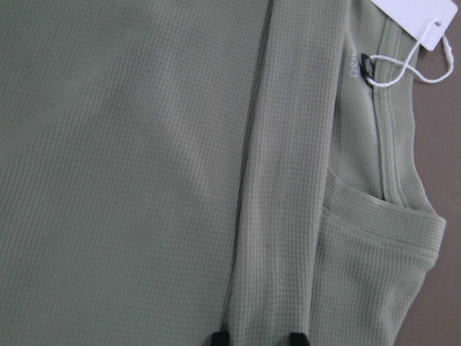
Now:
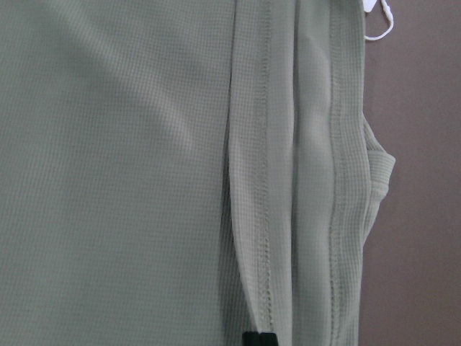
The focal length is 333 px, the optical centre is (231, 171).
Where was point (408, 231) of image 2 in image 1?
[450, 301]
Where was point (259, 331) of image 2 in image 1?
out of view
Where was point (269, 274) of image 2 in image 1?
out of view
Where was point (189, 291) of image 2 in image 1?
out of view
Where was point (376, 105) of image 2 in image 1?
[428, 159]
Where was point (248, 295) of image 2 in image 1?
out of view
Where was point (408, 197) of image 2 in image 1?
[452, 264]
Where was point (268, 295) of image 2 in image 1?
out of view
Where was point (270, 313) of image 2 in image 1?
out of view
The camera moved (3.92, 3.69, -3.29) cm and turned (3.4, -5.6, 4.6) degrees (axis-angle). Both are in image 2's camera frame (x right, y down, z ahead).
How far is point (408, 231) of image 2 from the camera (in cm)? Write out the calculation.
Same point in image 1: (450, 301)
Lens distortion: small
With the camera's turn undone = (450, 301) rotated by (-3.4, 5.6, -4.6) degrees = (518, 314)
Shift in x = 518 - 408 = 110 px
Pixels from centre = 518 - 231 = 287 px
Depth = (focal length · move right - pixels from centre · move ahead) / shift = (333 · 3.92 - 287 · (-3.29)) / 110 = (1305.36 - (-944.23)) / 110 = 2249.59 / 110 = 20.5 cm
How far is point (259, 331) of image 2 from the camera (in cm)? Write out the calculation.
Same point in image 1: out of view, so can't triangulate
Depth by eye ≈ 16.5 cm
